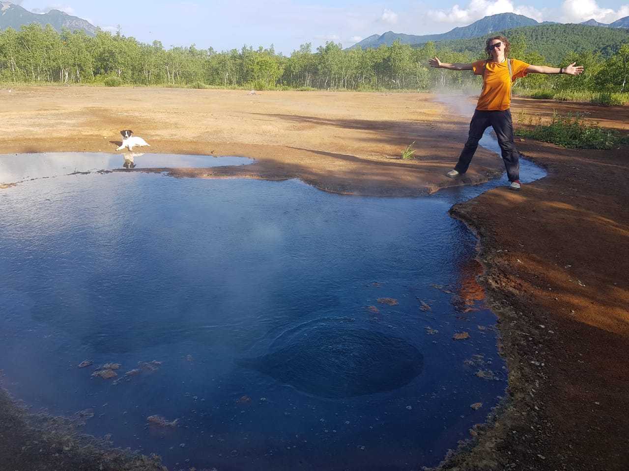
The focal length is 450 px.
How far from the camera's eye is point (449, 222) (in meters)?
6.20

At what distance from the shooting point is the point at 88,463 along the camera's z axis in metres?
2.40

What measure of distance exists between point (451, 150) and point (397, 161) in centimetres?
233

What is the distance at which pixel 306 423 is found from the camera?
2.71 m

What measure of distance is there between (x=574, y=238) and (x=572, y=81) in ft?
111

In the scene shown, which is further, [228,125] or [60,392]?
[228,125]

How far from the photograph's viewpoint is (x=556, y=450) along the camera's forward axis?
250 cm

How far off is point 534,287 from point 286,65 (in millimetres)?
60135

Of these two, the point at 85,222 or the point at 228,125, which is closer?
the point at 85,222

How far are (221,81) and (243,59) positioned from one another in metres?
4.08

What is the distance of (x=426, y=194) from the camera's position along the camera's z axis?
7496 millimetres

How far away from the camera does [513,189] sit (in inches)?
303

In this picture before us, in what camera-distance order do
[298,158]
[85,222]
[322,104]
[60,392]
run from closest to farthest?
[60,392], [85,222], [298,158], [322,104]

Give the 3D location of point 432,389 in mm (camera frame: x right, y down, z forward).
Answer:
(799, 1045, 3033)

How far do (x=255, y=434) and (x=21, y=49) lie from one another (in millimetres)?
52360

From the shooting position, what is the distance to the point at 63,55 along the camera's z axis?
42531mm

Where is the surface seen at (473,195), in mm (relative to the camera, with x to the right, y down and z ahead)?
(2660, -670, 7508)

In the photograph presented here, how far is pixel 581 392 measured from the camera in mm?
2990

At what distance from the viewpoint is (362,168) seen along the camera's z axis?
917cm

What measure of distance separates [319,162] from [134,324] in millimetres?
6601

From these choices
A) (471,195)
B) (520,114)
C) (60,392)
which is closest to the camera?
(60,392)

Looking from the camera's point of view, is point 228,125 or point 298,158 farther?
point 228,125

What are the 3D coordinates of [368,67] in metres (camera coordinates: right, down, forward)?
(7.30, -22.83, 60.88)
